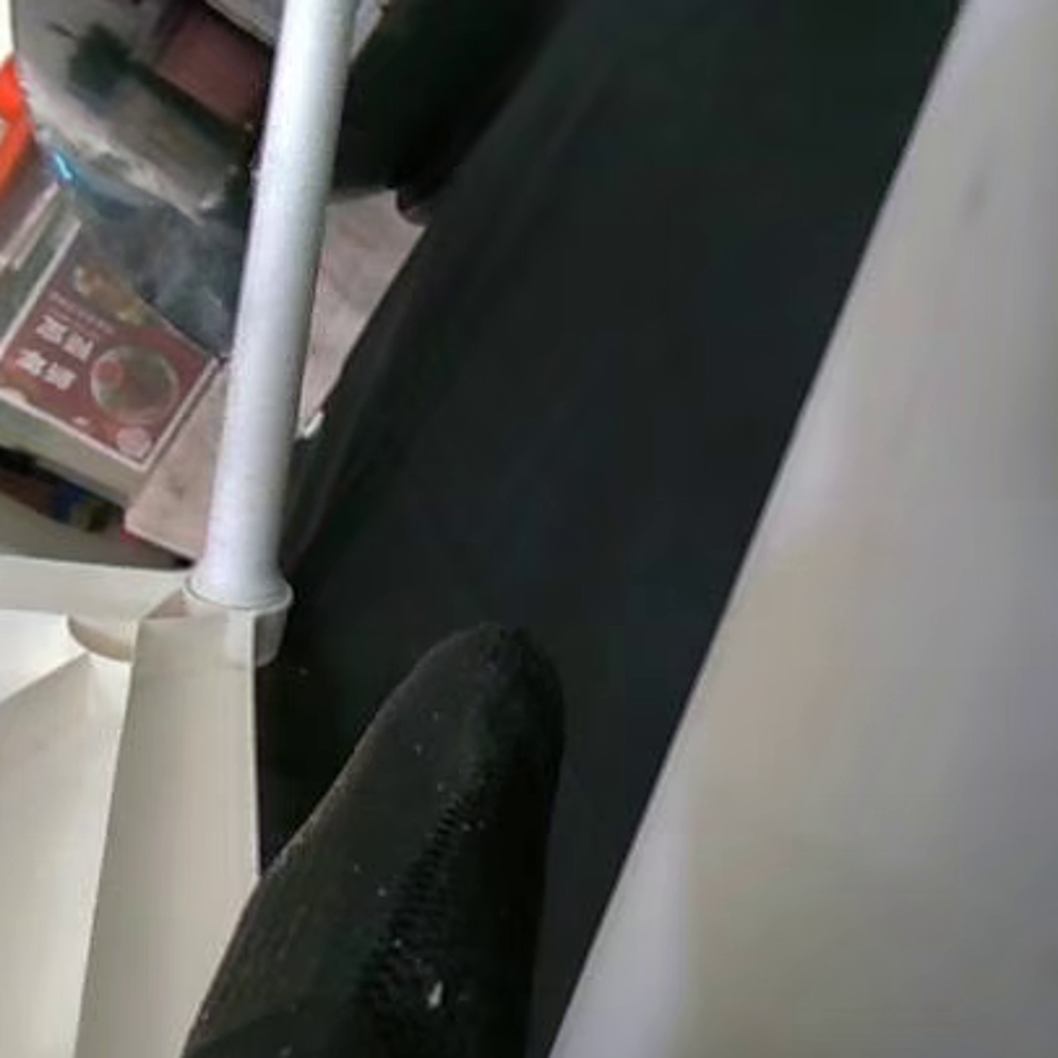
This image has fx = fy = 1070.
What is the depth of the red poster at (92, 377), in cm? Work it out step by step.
Physical size ≈ 16.0 cm
Edges: (62, 423), (143, 301)
Size in pixels = √((143 - 62)² + (423 - 301)²) = 146 px
Distance = focal length · physical size / size in pixels = 1070 · 16.0 / 146 = 117.3 cm
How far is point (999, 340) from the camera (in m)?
0.07
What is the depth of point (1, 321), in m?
1.09
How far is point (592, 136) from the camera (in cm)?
57.1
